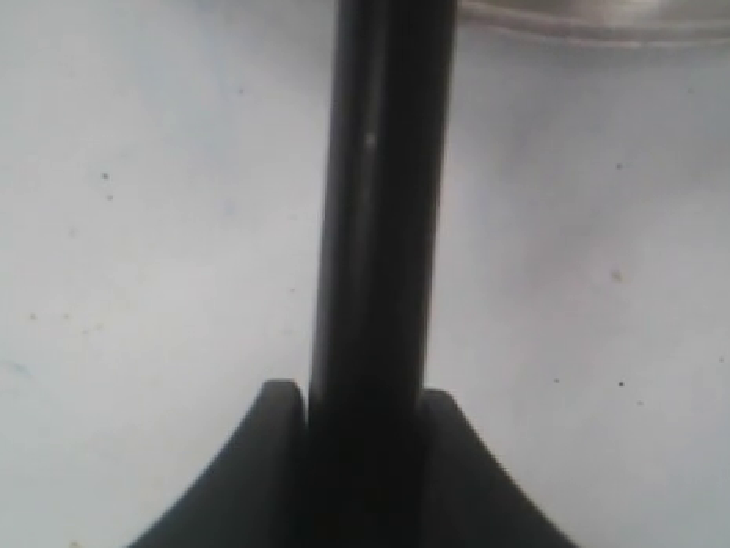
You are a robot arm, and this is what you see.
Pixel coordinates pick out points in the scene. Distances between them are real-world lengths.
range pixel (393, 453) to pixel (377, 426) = 0.2 inches.
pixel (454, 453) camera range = 4.1 inches.
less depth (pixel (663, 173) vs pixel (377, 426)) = Pixel (377, 426).
